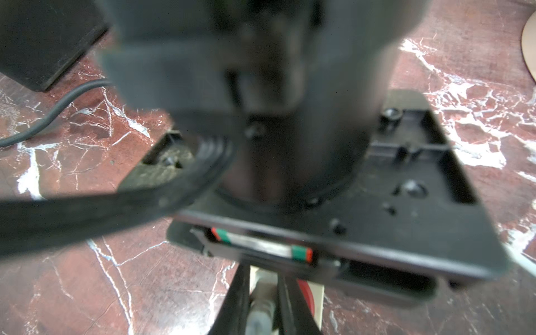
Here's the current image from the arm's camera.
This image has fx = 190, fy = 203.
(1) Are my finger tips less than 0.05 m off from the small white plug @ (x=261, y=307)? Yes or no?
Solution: Yes
